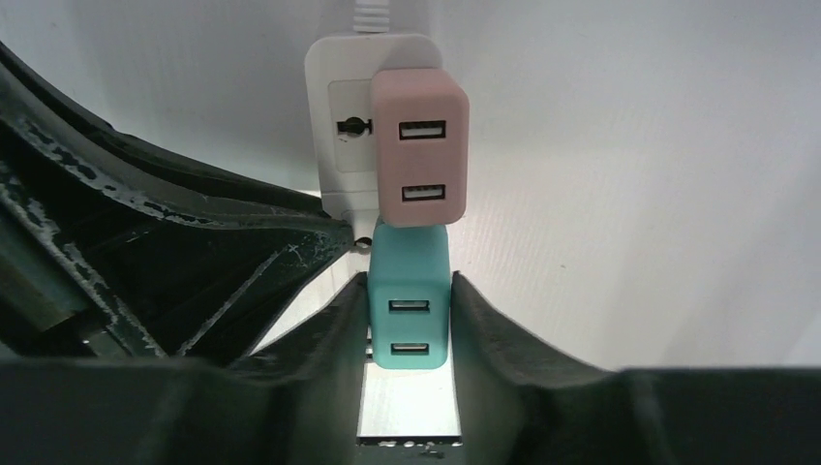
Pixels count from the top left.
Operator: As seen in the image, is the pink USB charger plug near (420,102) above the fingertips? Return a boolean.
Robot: True.
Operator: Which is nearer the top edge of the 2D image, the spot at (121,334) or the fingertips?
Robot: The fingertips are closer to the top edge than the spot at (121,334).
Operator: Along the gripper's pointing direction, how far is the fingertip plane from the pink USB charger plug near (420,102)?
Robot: The pink USB charger plug near (420,102) is 1.3 cm ahead.
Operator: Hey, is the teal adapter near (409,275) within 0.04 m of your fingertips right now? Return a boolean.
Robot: true
